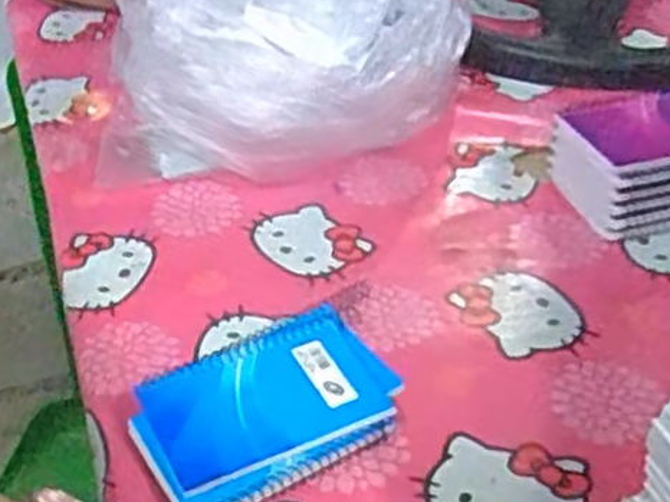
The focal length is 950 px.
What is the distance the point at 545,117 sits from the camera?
822 millimetres

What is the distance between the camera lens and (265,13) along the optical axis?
719mm

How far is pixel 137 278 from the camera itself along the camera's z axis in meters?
0.651

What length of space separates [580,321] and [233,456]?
25.3 centimetres

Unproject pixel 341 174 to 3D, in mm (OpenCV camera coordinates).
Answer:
(3, -59, 746)

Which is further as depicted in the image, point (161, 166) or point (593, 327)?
point (161, 166)

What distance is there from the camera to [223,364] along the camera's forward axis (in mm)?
559

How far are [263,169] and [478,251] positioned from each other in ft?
0.558

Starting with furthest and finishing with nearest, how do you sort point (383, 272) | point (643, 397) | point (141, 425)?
point (383, 272), point (643, 397), point (141, 425)

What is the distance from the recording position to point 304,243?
68.4cm

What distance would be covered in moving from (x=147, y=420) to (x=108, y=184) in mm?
266

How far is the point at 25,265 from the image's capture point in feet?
4.042

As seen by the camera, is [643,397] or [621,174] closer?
[643,397]

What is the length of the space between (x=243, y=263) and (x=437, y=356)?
0.154 meters

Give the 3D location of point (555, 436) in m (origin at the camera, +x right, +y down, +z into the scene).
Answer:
(0.125, 0.107, 0.560)

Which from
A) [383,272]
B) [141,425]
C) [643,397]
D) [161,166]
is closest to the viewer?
[141,425]

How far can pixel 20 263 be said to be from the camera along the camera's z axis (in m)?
1.230

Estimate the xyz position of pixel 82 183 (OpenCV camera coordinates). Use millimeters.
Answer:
(-202, -54, 740)

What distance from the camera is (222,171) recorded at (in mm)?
729

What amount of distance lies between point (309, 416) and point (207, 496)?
7.6 centimetres

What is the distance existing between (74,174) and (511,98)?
0.383 meters

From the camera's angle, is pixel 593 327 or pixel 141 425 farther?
pixel 593 327

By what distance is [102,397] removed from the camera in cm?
56.2
